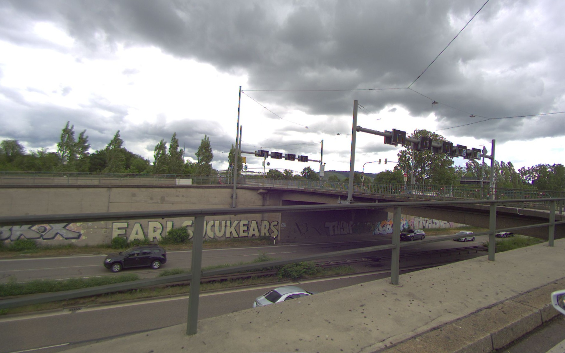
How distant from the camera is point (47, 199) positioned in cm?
2644

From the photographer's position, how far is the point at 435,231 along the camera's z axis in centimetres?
5312

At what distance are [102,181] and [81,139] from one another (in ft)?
61.2

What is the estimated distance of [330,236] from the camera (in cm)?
4185

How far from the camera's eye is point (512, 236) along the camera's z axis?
42.3 m

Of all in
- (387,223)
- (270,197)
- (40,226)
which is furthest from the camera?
(387,223)

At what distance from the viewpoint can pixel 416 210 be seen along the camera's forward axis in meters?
21.5

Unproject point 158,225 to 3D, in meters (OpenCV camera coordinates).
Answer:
(-13.61, 4.82, 31.13)

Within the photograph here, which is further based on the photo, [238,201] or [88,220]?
[238,201]

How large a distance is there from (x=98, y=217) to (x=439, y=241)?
144 ft

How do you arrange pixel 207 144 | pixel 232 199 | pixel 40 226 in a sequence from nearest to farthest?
pixel 40 226, pixel 232 199, pixel 207 144

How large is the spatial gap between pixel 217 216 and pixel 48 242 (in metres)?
15.7

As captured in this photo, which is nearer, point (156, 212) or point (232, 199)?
point (156, 212)

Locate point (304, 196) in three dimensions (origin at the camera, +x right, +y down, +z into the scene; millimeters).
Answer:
(2340, 2020, 33674)

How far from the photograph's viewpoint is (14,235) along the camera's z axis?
25348mm

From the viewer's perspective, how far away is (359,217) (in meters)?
46.2

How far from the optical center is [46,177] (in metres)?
31.4

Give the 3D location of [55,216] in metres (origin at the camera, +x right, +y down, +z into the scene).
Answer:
(-21.15, 3.34, 26.71)

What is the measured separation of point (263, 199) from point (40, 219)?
22.4 metres

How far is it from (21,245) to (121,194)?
856 cm

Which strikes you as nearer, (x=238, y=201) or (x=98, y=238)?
(x=98, y=238)

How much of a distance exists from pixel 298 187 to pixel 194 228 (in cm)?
1270

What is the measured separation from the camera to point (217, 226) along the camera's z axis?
113ft
